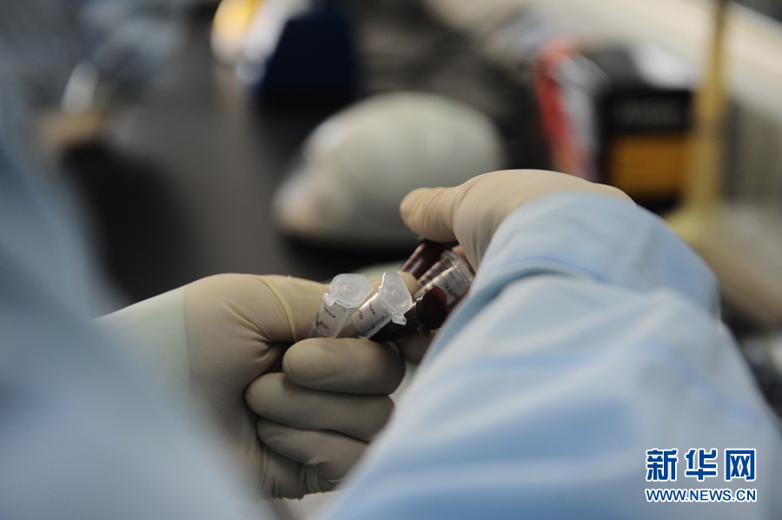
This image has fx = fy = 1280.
Work out how far the white latex glove @ (253, 348) is from the camera's viewpoint. I need it in inches. Answer in a sentence.
Answer:
Relative to the camera, the white latex glove @ (253, 348) sits at a depth of 19.5 in.
Distance, the white latex glove @ (253, 348) to the plastic vial cap @ (394, 296)? I need it in inches. Answer in a sentence.
Answer:
The actual distance between the white latex glove @ (253, 348) and the plastic vial cap @ (394, 296) is close to 2.5 in.
Work out how far the plastic sample tube @ (418, 317) is from the camera's viewpoint. I need it in inches. Answer in a sentence.
Answer:
Along the camera's viewing axis, the plastic sample tube @ (418, 317) is 18.9 in out.
Which is the more distant of the plastic vial cap @ (394, 296) and the yellow and black object @ (617, 117)? Answer in a sentence.
Answer:
Of the plastic vial cap @ (394, 296) and the yellow and black object @ (617, 117), the more remote from the camera is the yellow and black object.
What's the range from the camera to pixel (362, 400)? I need it in inches. Answer in a sentence.
Answer:
From where the picture was taken, pixel (362, 400) is about 19.9 in away.
How far from the camera would you say pixel (673, 403) is? I need it in inches. Tell me briefly.
Answer:
The z-distance from the camera to pixel (673, 403) is 15.2 in.
How far is pixel (319, 29) from me, looking through this camera? I need it in inches. Answer in a sentence.
Answer:
Relative to the camera, pixel (319, 29) sits at a depth of 57.6 in.
Between the yellow and black object @ (617, 117) and the plastic sample tube @ (418, 317), how far is it? I need it in inches. Answer in a sentence.
Answer:
A straight line from the plastic sample tube @ (418, 317) to the yellow and black object @ (617, 117) would be 27.8 in long.
